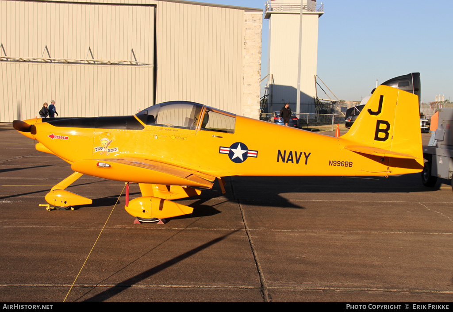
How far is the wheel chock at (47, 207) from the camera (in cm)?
630.5
